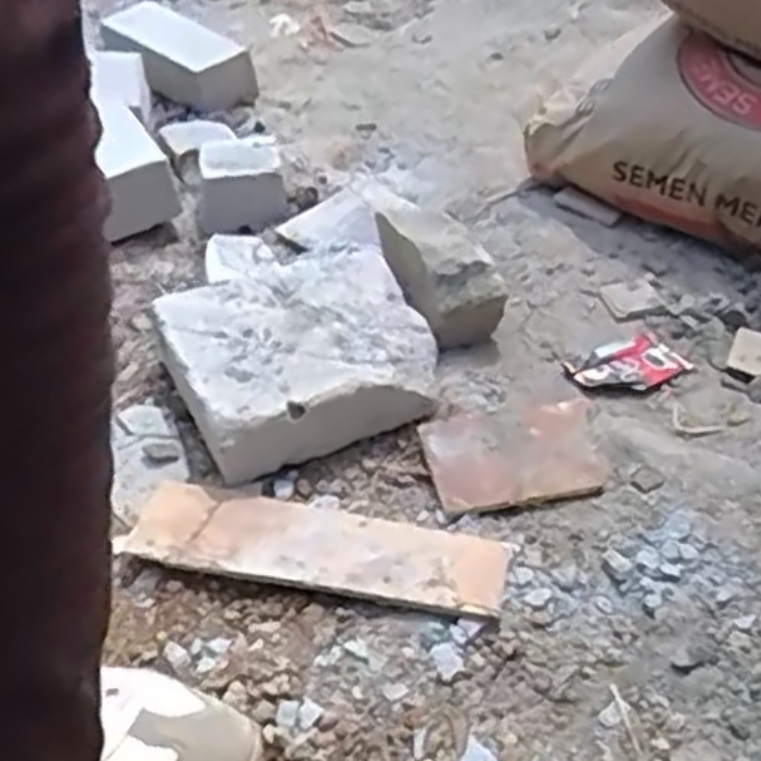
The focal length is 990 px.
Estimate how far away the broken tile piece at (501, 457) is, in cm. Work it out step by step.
Opposite edges: (430, 475), (595, 447)
Actual size ≈ 14.6 cm
Size in pixels = sqrt((595 - 430)^2 + (475 - 447)^2) = 167 px
Distance from the camera = focal length * actual size / size in pixels = 990 * 14.6 / 167 = 86.6 cm
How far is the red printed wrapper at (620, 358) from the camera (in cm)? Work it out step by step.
Opposite edges: (562, 363), (694, 368)
Actual size ≈ 12.9 cm
Size in pixels = sqrt((694 - 562)^2 + (368 - 363)^2) = 132 px
Distance from the camera = focal length * actual size / size in pixels = 990 * 12.9 / 132 = 96.8 cm
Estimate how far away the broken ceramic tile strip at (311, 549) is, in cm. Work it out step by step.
Opposite edges: (138, 516), (504, 584)
Actual size ≈ 29.5 cm
Size in pixels = sqrt((504 - 138)^2 + (584 - 516)^2) = 372 px
Distance from the camera = focal length * actual size / size in pixels = 990 * 29.5 / 372 = 78.5 cm
